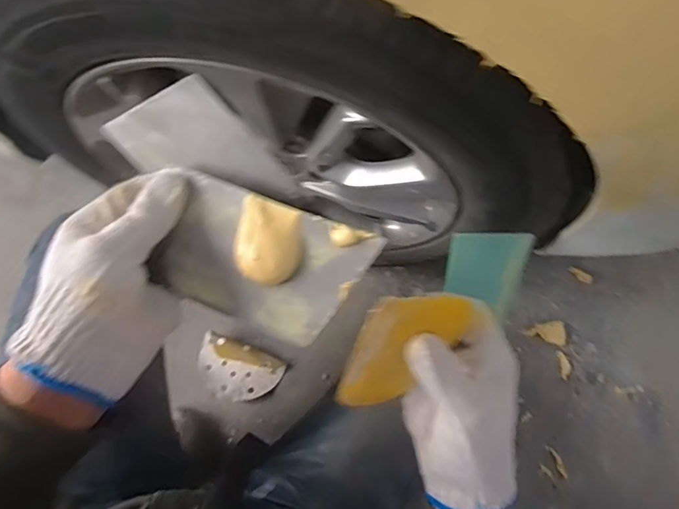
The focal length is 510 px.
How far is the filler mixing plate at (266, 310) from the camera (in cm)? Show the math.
Edge pixels: (187, 171), (378, 255)
Actual span ≈ 11.9 cm
Span in pixels = √((378 − 187)² + (255 − 171)²) = 209 px
Distance from the camera = focal length × actual span ÷ span in pixels = 510 × 11.9 ÷ 209 = 29.0 cm
